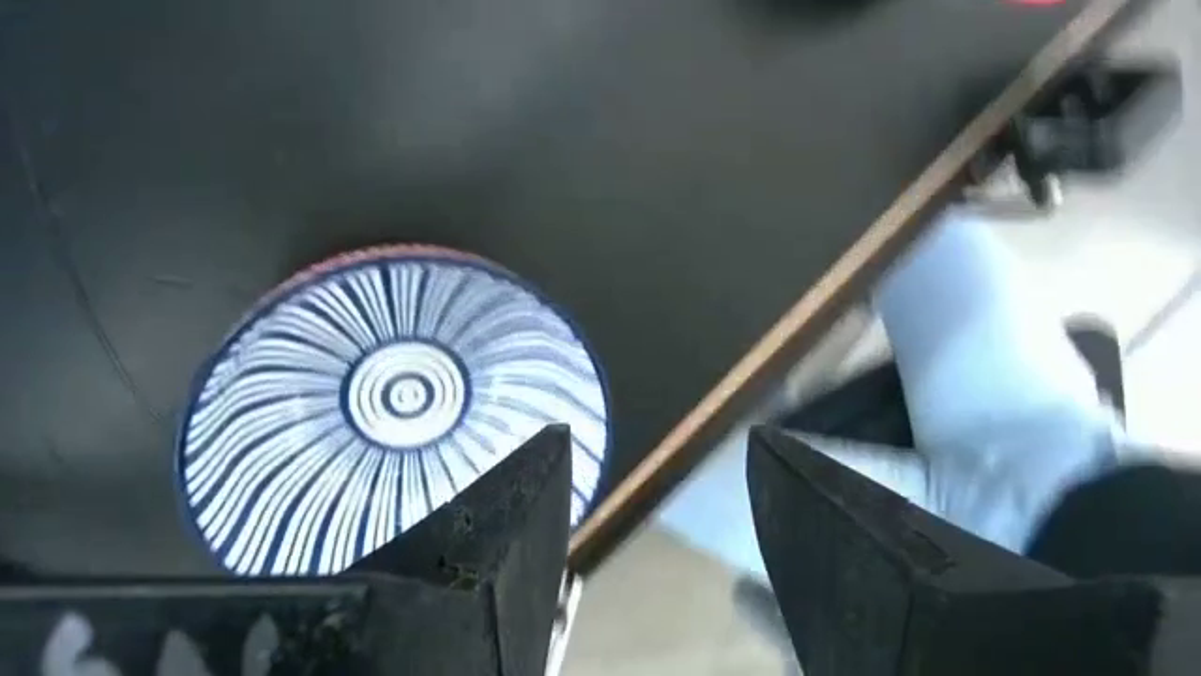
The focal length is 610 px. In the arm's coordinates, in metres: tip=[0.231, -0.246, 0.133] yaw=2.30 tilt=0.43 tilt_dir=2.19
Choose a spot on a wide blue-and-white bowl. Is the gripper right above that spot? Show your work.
Wide blue-and-white bowl: pixel (402, 365)
Going straight down, the gripper lands at: (486, 271)
Gap right in the image ~ -0.033 m
Gap up in the image ~ -0.031 m
Image right, in the arm's axes = (cos(yaw), sin(yaw)) = (cos(2.30), sin(2.30)) = (-0.666, 0.746)
Image up, in the arm's axes = (-sin(yaw), cos(yaw)) = (-0.746, -0.666)
Move = gap right * image right + gap up * image up = -0.033 * (-0.666, 0.746) + (-0.031) * (-0.746, -0.666) = (0.045, -0.004) m
Target = tip + move = (0.231, -0.246) + (0.045, -0.004) = (0.276, -0.250) m
Distance to move = sqrt(0.045**2 + (-0.004)**2) = 0.045 m
Lined up (within 0.02 m)? 0.045 >= 0.02, so no
